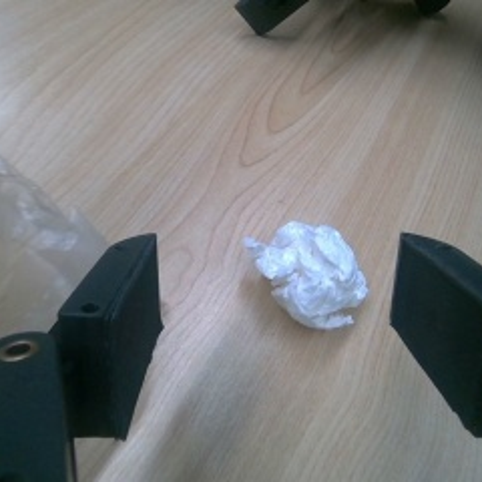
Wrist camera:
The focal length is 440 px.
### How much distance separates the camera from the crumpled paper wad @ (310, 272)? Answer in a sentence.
By my estimate, the crumpled paper wad @ (310, 272) is 143 mm from the camera.

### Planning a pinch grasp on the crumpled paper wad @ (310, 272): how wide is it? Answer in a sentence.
The width across the crumpled paper wad @ (310, 272) works out to 30 mm.

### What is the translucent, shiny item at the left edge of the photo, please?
It looks like a plastic bag

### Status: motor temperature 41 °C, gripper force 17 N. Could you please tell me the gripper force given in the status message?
17 N

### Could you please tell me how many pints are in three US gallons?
There are 24 US pints in three US gallons.

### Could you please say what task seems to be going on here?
The gripper seems to be about to pick up a small item from the table.

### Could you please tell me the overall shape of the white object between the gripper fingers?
Roughly round, with an uneven outline

